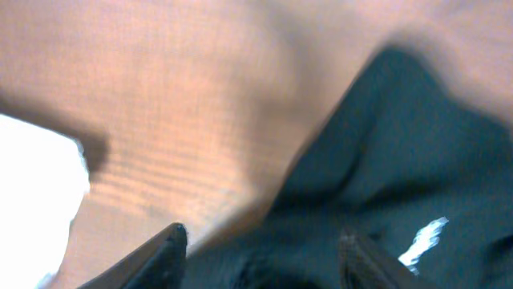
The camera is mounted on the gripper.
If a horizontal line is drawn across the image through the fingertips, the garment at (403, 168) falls above it.
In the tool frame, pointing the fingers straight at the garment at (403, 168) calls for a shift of 137 mm right and 55 mm down.
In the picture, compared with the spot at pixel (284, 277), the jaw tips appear higher.
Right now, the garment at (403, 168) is 202 mm from the gripper tips.
